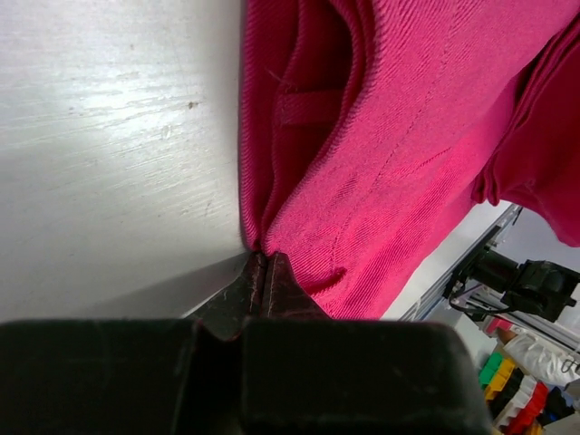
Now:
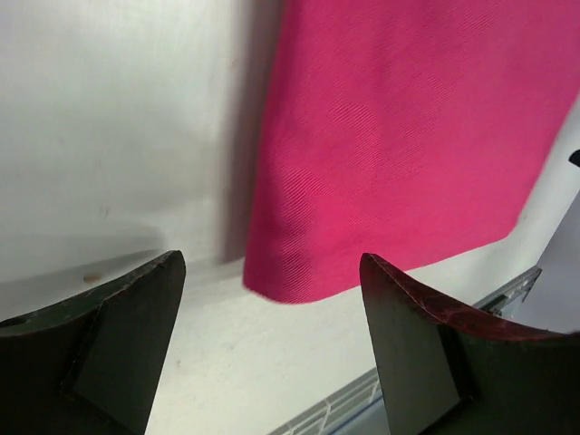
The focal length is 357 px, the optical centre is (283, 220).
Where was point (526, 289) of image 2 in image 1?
[515, 214]
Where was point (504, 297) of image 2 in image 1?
[498, 227]
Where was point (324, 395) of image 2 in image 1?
hidden
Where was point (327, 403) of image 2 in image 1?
hidden
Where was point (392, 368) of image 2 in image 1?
on the gripper
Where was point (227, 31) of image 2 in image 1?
[189, 47]
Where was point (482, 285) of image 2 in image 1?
[483, 225]
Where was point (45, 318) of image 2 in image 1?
on the gripper
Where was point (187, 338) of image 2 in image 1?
hidden
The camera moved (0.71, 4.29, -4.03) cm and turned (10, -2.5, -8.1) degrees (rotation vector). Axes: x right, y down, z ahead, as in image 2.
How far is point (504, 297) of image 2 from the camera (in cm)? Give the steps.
In image 1: (498, 227)
Lens distortion: small
Corrected for the turn = (498, 227) rotated by (-10, 2.5, 8.1) degrees = (518, 325)
Parallax in y = 325 - 297 = 28 px
Pixels from centre = 325 - 220 = 105 px
Depth = (focal length * move down - pixels from centre * move ahead) / parallax = (357 * 4.29 - 105 * (-4.03)) / 28 = (1531.53 - (-423.15)) / 28 = 1954.68 / 28 = 69.8 cm
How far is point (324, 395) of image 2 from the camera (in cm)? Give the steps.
In image 1: hidden, so can't triangulate
Estimated depth ≈ 36.1 cm
